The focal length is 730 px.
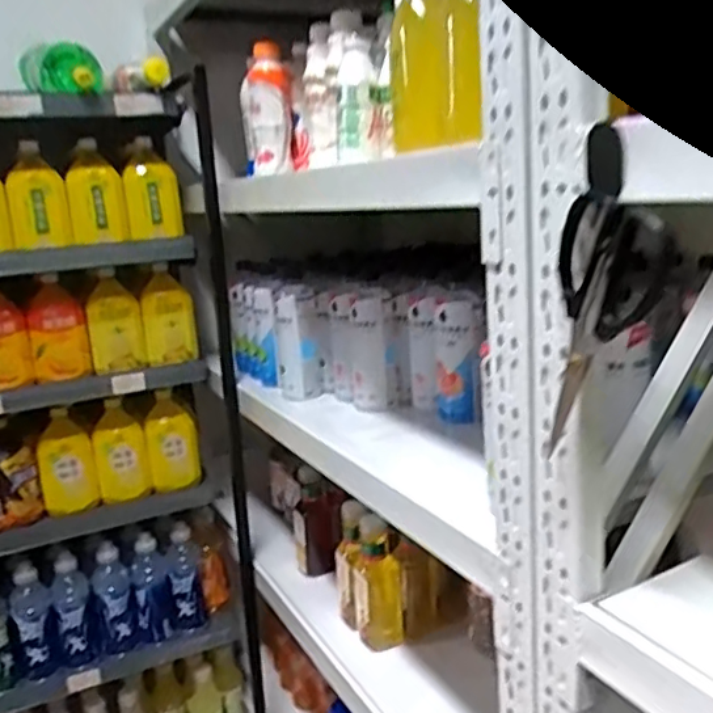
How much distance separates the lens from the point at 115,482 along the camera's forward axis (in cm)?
141.1

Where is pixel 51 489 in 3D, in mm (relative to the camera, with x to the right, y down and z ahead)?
(-569, 248, 1364)

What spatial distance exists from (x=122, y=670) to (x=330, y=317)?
2.765ft

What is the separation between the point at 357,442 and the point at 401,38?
598mm

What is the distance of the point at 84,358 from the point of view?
1356mm

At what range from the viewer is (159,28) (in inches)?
58.75

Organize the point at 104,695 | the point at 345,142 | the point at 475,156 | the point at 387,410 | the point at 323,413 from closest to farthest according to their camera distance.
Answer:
1. the point at 475,156
2. the point at 345,142
3. the point at 387,410
4. the point at 323,413
5. the point at 104,695

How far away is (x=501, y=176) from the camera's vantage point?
57.6 centimetres

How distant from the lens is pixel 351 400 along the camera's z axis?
3.818ft

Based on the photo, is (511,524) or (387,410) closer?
(511,524)

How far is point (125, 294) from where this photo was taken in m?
1.407

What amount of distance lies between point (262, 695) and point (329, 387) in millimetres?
783

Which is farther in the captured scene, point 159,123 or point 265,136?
point 159,123

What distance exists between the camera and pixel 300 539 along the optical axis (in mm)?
1396

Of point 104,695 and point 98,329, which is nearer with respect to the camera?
point 98,329

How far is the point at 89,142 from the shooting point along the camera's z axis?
1365mm

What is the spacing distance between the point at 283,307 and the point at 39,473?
56.6 cm

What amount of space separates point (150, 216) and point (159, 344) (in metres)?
0.239

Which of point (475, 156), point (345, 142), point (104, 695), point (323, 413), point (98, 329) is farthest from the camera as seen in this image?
point (104, 695)

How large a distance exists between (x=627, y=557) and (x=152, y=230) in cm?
107.0

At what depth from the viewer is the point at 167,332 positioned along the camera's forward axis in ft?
4.557

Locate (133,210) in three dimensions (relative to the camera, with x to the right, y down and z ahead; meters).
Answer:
(-0.412, -0.270, 1.347)

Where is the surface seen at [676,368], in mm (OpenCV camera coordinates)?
(307, 12, 700)
